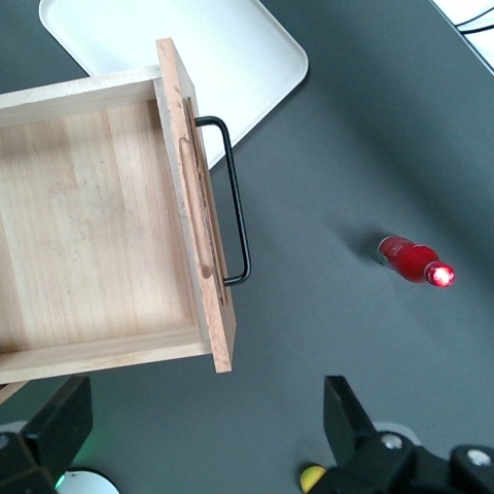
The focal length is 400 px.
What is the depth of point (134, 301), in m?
0.47
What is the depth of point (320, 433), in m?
0.69
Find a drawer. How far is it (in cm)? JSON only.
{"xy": [70, 227], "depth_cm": 46.2}
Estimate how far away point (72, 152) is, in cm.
45.1
